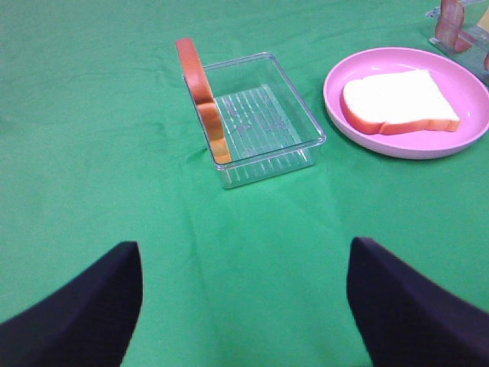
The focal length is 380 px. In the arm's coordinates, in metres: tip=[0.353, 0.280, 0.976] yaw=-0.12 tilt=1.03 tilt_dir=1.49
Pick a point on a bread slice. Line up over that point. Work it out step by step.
Bread slice: pixel (403, 102)
Where the gripper would land: below the picture
Offset right in the picture ≈ 0.202 m
Offset up in the picture ≈ 0.324 m
Picture right, in the arm's axes = (cos(yaw), sin(yaw)) = (cos(-0.12), sin(-0.12)) = (0.993, -0.120)
Picture up, in the arm's axes = (-sin(yaw), cos(yaw)) = (0.120, 0.993)
Move = offset right * picture right + offset up * picture up = 0.202 * (0.993, -0.120) + 0.324 * (0.120, 0.993) = (0.239, 0.297) m
Goal = tip + move = (0.353, 0.280) + (0.239, 0.297) = (0.592, 0.577) m
Length of the move = sqrt(0.239^2 + 0.297^2) = 0.381 m
Lined up before moving (within 0.02 m)? 0.381 >= 0.02, so no
